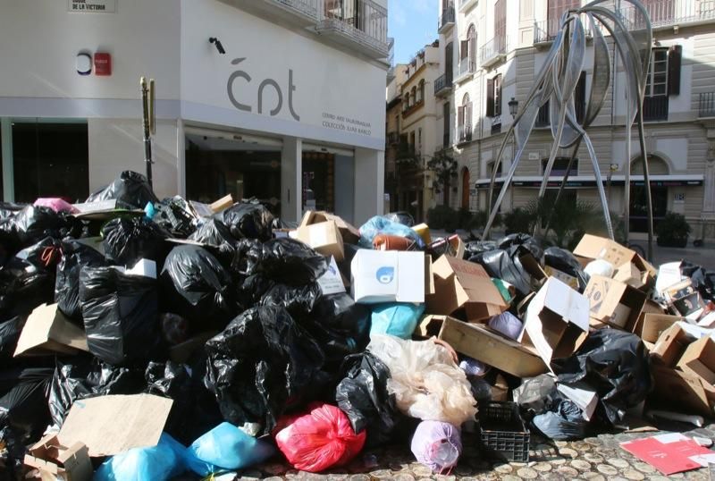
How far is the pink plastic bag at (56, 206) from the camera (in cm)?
455.9
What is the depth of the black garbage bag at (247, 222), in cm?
386.3
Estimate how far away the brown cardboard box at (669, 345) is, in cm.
370.5
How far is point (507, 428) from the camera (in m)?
2.900
